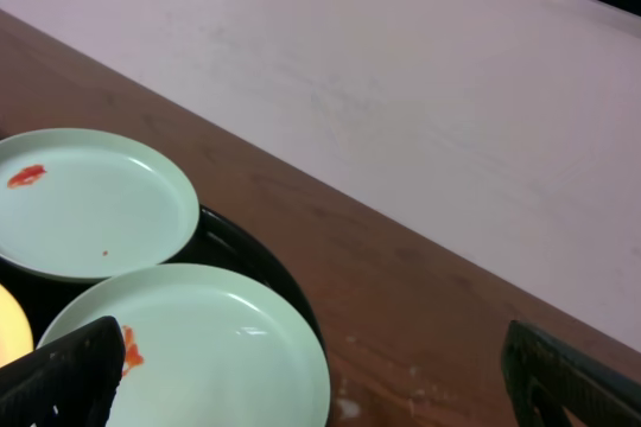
Question: Tell me whether the plate located at [77, 202] is left or right of the end effector.
Answer: Left

Question: Is the wet black tray located at [222, 247] rightward of where the gripper currently is? Reply YES or NO.
Answer: NO

Question: Let me know the depth of the wet black tray located at [222, 247]. Spell it out.
Answer: Thirty-nine centimetres

Question: remaining fingertip advance to the plate located at [77, 202]? Spell it out.
Answer: Twenty-four centimetres

